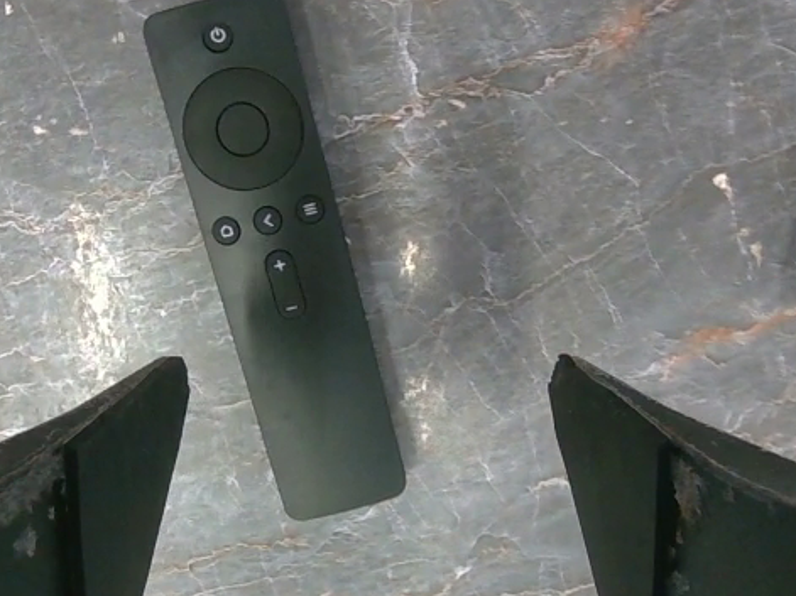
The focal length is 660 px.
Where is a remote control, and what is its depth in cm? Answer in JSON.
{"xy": [222, 53], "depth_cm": 17.4}
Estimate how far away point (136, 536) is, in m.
0.119
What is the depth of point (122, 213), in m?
0.192
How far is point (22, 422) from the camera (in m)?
0.201
